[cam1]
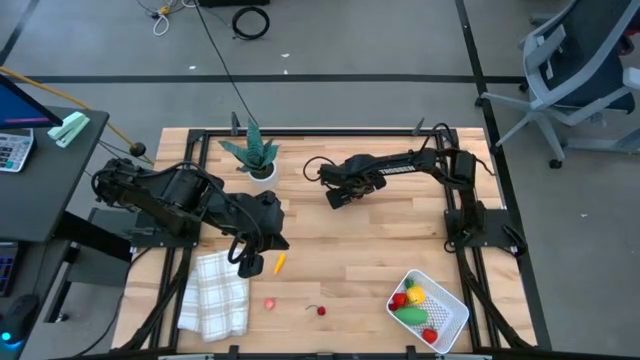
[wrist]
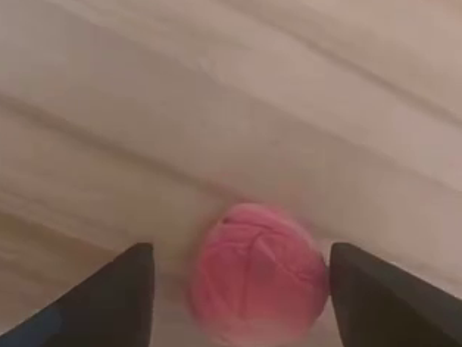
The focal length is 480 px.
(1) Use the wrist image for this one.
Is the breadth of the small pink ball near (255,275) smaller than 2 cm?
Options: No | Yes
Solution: No
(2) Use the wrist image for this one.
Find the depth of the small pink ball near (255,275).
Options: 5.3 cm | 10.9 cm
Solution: 10.9 cm
